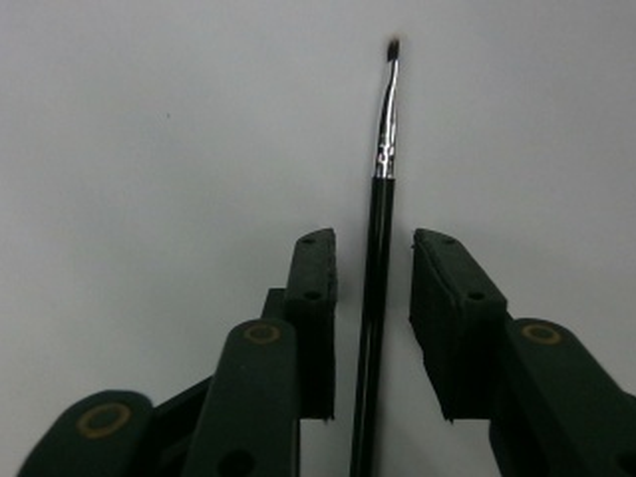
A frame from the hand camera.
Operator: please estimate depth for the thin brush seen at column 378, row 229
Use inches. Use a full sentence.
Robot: Seen from the camera, the thin brush seen at column 378, row 229 lies at a depth of 4.5 inches.
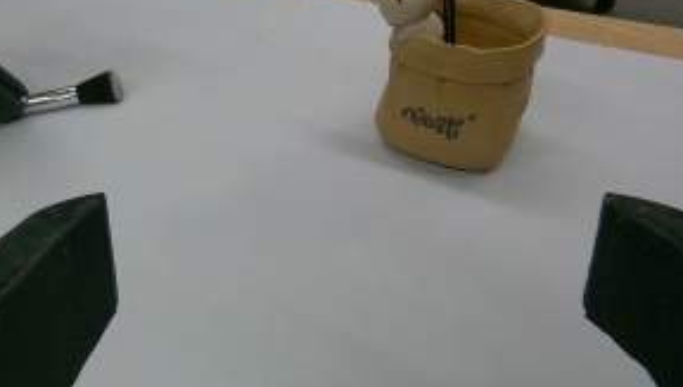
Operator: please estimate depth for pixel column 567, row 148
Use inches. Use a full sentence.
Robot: Seen from the camera, pixel column 567, row 148 lies at a depth of 12.1 inches.
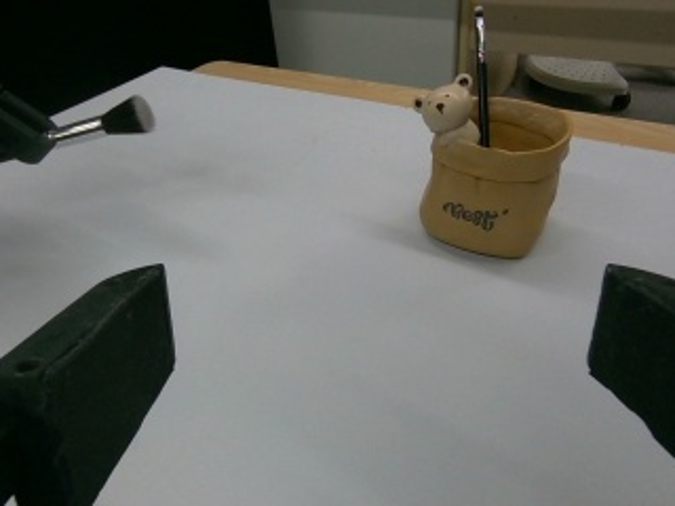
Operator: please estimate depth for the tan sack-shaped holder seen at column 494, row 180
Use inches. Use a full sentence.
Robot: Seen from the camera, the tan sack-shaped holder seen at column 494, row 180 lies at a depth of 9.9 inches.
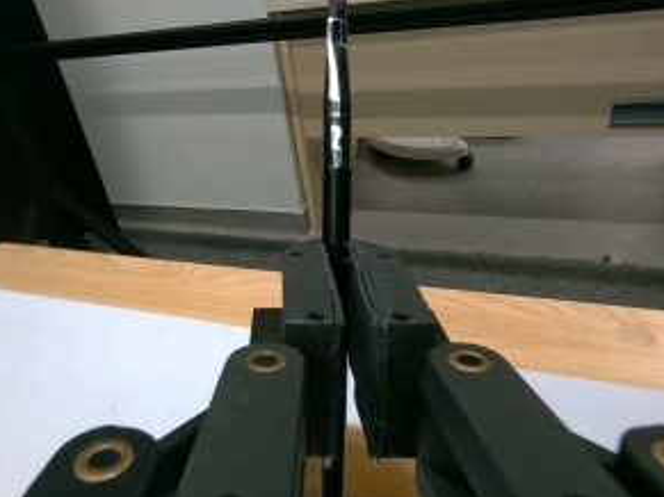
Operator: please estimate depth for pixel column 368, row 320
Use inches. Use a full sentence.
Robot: Seen from the camera, pixel column 368, row 320 lies at a depth of 3.3 inches.
